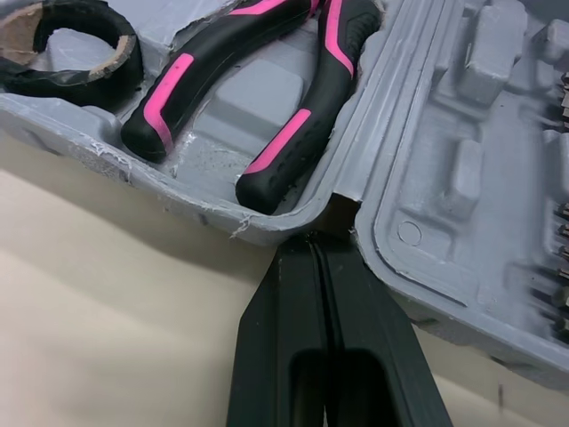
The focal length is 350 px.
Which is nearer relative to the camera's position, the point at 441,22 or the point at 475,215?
the point at 475,215

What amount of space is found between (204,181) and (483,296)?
81 millimetres

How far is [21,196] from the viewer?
9.3 cm

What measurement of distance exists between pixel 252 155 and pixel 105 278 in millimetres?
51

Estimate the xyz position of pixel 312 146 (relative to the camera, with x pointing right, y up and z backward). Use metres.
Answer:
(0.007, 0.018, -0.092)

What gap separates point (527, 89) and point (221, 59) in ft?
0.387

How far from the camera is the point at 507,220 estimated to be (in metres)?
0.104

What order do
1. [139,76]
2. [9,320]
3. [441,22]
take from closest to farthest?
[9,320] → [139,76] → [441,22]

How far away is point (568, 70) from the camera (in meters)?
0.139

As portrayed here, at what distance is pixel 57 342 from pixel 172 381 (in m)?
0.028

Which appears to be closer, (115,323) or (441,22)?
(115,323)

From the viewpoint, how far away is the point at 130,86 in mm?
99

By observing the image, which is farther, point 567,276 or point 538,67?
point 538,67

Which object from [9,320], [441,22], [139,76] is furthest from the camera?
[441,22]

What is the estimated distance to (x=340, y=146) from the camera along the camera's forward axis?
0.289ft

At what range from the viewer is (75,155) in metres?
0.081

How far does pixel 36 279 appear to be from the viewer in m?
0.086

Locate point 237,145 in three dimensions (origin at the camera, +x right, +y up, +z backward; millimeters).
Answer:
(-14, 20, -101)

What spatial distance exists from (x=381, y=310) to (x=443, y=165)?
6.4cm

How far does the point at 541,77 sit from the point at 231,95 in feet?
0.409

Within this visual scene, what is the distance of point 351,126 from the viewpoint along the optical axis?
0.092 metres

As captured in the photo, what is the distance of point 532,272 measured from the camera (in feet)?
0.320

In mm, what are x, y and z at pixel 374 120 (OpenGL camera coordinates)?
(25, 25, -95)
